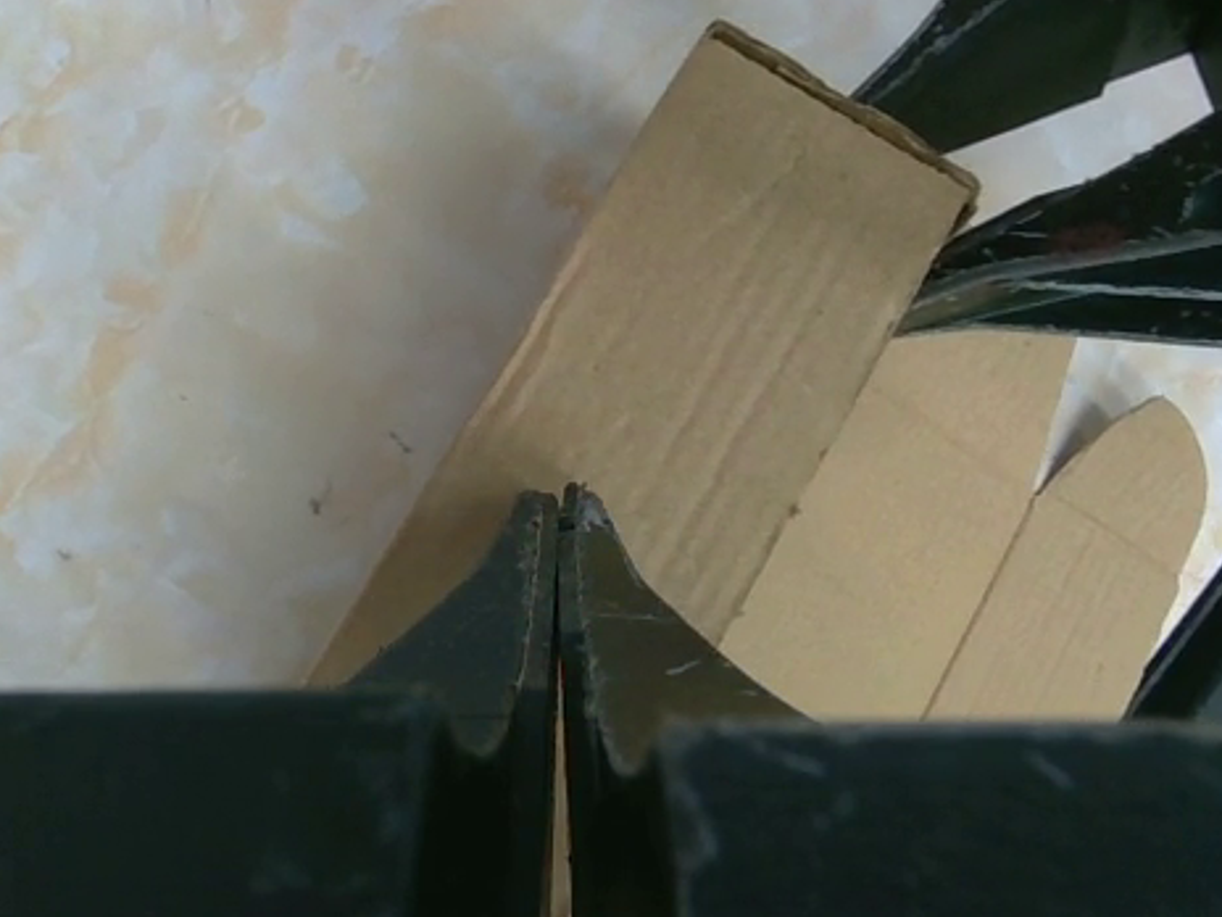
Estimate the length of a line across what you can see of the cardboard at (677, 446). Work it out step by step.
True size ≈ 4.7 cm
Edge pixels: (518, 349), (788, 513)
Apparent size = √((788 − 518)² + (513 − 349)²) = 316 px
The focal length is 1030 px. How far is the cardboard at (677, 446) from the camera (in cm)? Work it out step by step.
Distance = focal length × true size / apparent size = 1030 × 4.7 / 316 = 15.3 cm
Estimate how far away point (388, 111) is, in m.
0.240
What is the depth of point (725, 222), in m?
0.159
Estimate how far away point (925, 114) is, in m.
0.189
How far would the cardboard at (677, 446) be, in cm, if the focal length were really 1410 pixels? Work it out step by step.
Distance = focal length × true size / apparent size = 1410 × 4.7 / 316 = 21.0 cm
